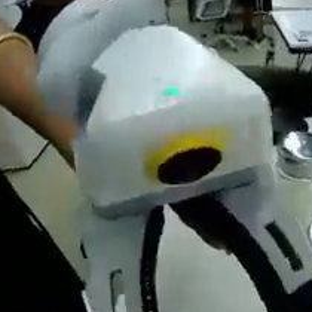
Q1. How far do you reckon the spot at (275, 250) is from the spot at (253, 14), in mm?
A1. 3745 mm

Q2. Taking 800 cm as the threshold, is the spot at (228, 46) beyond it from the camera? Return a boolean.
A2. false

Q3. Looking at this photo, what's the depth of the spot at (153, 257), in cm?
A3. 13.3 cm

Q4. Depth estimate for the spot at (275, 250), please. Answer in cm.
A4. 13.1 cm

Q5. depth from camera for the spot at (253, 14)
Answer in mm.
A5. 3301 mm

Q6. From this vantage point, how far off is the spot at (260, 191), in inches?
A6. 5.6 in

